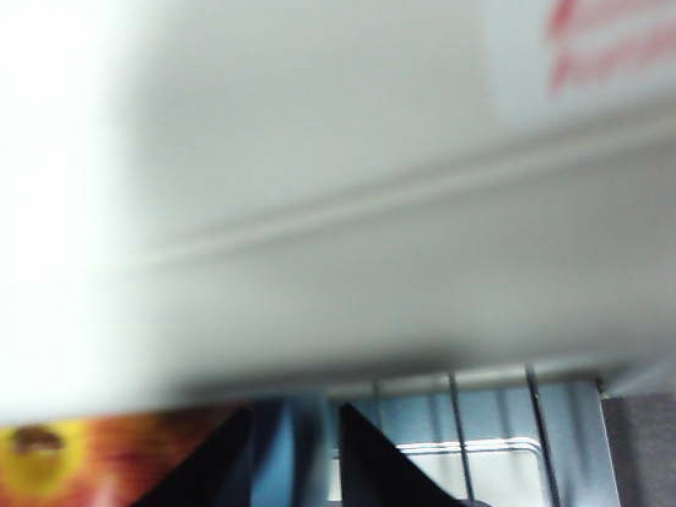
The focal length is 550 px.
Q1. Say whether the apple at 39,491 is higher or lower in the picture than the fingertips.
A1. lower

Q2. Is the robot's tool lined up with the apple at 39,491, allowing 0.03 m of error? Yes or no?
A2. no

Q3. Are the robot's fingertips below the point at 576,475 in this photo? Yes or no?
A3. no

